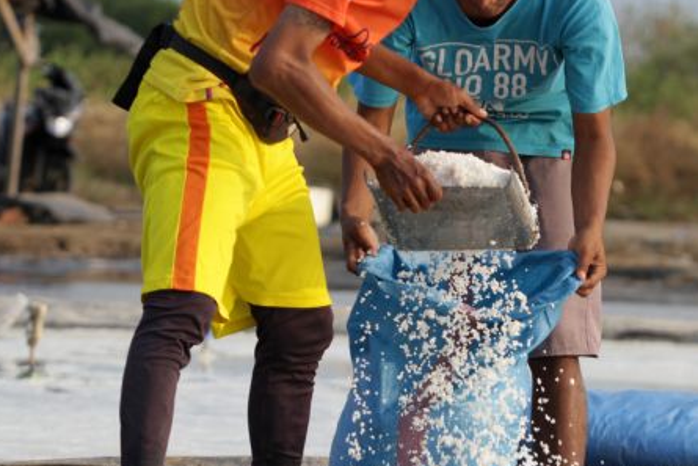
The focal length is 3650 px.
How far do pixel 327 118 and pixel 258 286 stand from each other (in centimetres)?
83

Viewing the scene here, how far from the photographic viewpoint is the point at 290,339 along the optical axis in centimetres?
815

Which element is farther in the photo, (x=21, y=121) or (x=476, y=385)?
(x=21, y=121)

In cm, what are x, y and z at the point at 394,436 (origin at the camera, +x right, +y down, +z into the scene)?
(11, 50, 889)

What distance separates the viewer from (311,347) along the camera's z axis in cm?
822

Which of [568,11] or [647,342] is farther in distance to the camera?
[647,342]

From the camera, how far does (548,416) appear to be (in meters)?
9.24

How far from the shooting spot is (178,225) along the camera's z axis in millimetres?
7497

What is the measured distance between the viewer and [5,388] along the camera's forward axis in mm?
12988

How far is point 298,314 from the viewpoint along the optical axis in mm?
8121

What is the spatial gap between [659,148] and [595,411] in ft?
139

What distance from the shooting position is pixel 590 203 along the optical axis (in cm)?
898

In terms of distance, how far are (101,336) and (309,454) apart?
249 inches

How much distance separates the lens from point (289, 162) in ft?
26.5

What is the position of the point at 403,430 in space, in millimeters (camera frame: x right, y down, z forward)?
(133, 479, 8849)

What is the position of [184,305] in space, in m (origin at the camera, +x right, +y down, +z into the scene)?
(-0.34, 0.15, 7.53)

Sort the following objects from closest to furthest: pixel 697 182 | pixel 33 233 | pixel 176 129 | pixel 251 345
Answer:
pixel 176 129
pixel 251 345
pixel 33 233
pixel 697 182

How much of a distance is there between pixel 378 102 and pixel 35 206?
26.1 meters

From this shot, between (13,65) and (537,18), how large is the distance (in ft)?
196

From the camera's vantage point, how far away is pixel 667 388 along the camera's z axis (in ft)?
47.4

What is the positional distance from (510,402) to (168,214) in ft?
5.09

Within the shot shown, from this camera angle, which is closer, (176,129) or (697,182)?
(176,129)

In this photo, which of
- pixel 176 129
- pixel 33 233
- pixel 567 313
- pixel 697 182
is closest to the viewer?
pixel 176 129
